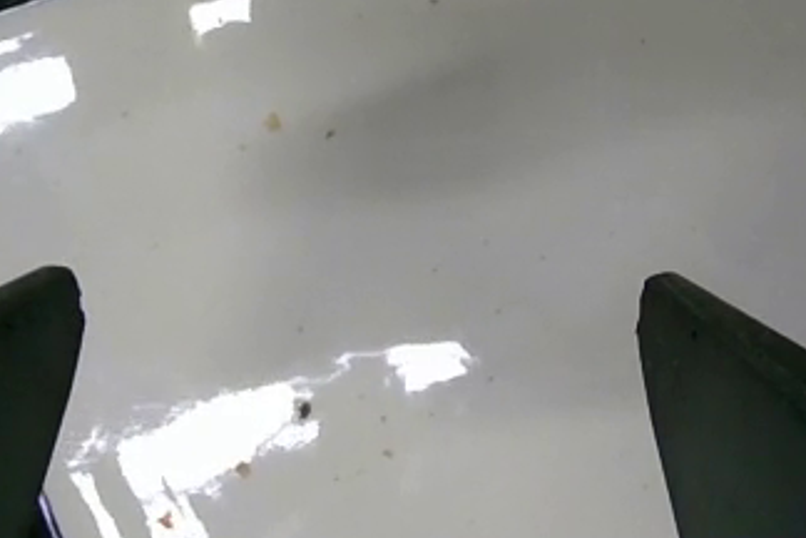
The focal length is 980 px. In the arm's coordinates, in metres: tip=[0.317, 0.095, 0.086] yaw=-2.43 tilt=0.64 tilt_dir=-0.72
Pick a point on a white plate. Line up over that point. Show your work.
White plate: pixel (361, 165)
Going straight down, the gripper lands at: (395, 197)
Gap right in the image ≈ -0.008 m
Gap up in the image ≈ 0.007 m
Image right, in the arm's axes = (cos(yaw), sin(yaw)) = (cos(-2.43), sin(-2.43)) = (-0.757, -0.653)
Image up, in the arm's axes = (-sin(yaw), cos(yaw)) = (0.653, -0.757)
Move = gap right · image right + gap up · image up = -0.008 · (-0.757, -0.653) + 0.007 · (0.653, -0.757) = (0.011, 0.000) m
Goal = tip + move = (0.317, 0.095) + (0.011, 0.000) = (0.328, 0.095) m
Distance to move = √(0.011² + 0.000²) = 0.011 m
Lined up already (within 0.02 m)? 0.011 < 0.02, so yes
